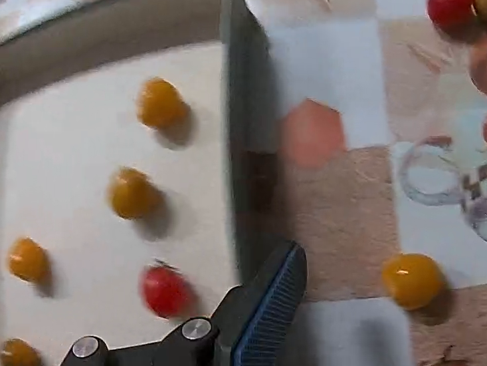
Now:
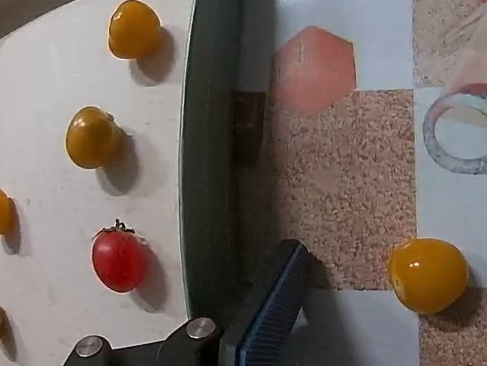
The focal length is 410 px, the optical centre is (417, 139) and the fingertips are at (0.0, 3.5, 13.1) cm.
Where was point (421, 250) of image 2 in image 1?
[405, 263]
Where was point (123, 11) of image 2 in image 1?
[150, 89]
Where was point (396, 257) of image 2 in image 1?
[387, 270]
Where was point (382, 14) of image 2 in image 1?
[361, 86]
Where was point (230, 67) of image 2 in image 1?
[244, 133]
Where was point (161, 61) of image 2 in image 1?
[183, 129]
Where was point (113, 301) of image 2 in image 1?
[155, 329]
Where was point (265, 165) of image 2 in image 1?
[278, 209]
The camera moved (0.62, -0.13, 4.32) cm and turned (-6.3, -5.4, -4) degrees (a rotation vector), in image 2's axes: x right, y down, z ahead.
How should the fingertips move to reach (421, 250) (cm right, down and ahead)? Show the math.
Match in image 1: (405, 263)
Lens distortion: small
With the camera's turn undone = (405, 263) rotated by (6.3, 5.4, 4) degrees = (437, 216)
Disparity in y = 216 - 250 = -34 px
Pixels from centre = 216 - 139 = 77 px
Depth = (focal length * move down - pixels from centre * move ahead) / disparity = (410 * (-0.13) - 77 * 4.32) / (-34) = (-53.3 - 332.64) / (-34) = -385.94 / (-34) = 11.4 cm
Right of the camera = (x - centre x) * depth / focal length = (421 - 417) * 11.4 / 410 = 0.1 cm
Down from the camera = (y - centre y) * depth / focal length = (250 - 139) * 11.4 / 410 = 3.1 cm
Offset = (right, down, depth) - fingertips = (0.1, 3.1, 11.4) - (0.0, 3.5, 13.1) = (0.1, -0.4, -1.7) cm
Would closing now pinch that exact spot? yes
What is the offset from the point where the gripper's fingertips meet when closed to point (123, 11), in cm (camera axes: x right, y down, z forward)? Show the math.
Match in image 1: (150, 89)
Lens distortion: too large to triangulate
Depth ~ 11.5 cm
Right of the camera ~ -10.6 cm
Down from the camera ~ -4.6 cm
Offset = (right, down, depth) - fingertips = (-10.6, -4.6, 11.5) - (0.0, 3.5, 13.1) = (-10.6, -8.1, -1.6) cm
Would closing now pinch that exact spot? no
